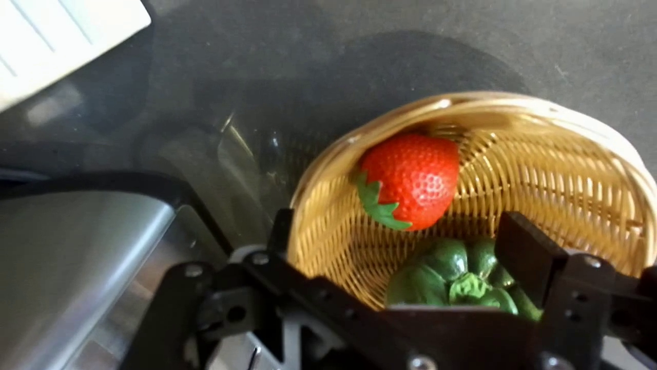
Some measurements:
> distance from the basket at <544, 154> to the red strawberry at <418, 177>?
I'd say 2.3 in.
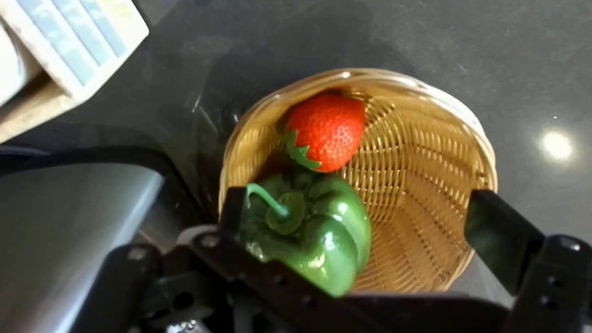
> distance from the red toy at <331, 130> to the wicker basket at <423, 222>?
I'd say 4.3 in.
